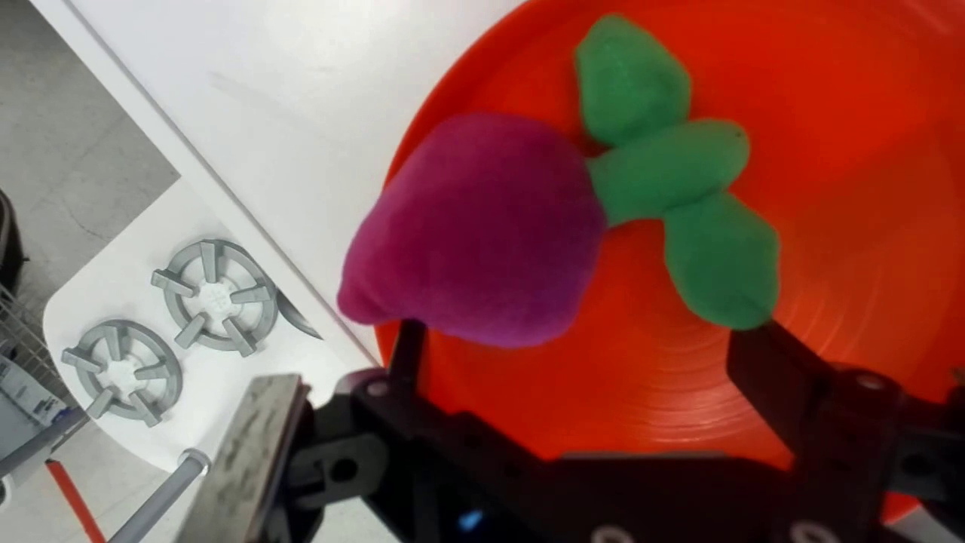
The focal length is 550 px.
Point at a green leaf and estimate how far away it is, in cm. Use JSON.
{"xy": [728, 264], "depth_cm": 14.0}
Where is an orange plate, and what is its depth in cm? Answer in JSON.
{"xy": [851, 113], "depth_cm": 14.7}
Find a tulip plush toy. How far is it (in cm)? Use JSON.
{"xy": [558, 204], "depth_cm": 14.3}
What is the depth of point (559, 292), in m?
0.147
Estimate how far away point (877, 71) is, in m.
0.141
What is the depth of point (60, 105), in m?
1.066
